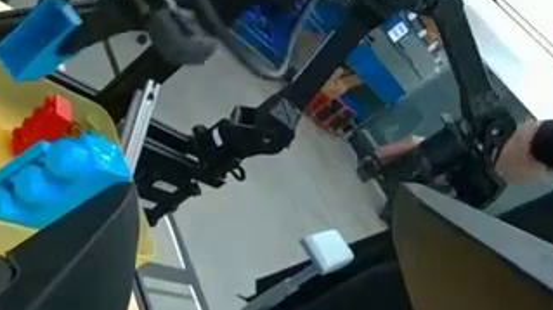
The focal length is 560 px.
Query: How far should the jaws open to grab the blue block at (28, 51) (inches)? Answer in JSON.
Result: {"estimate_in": 1.5}
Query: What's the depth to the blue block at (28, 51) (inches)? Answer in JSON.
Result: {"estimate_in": 16.4}
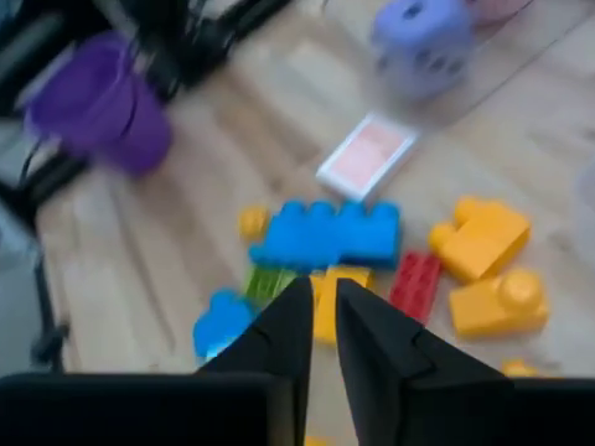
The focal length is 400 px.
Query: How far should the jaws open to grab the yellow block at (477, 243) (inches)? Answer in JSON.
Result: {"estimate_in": 2.7}
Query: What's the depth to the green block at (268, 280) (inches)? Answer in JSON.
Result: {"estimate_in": 15.5}
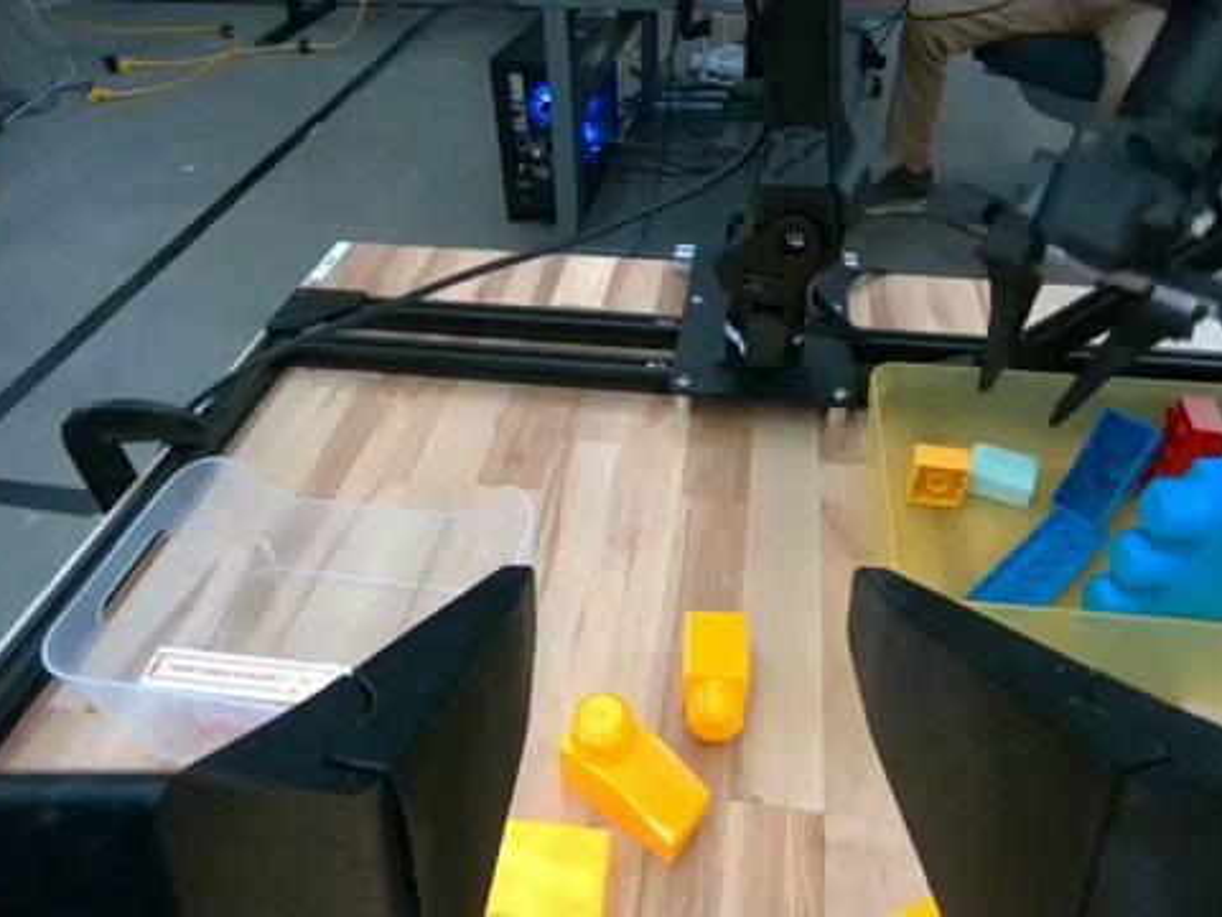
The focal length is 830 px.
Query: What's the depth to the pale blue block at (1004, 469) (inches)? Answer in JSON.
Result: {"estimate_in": 20.0}
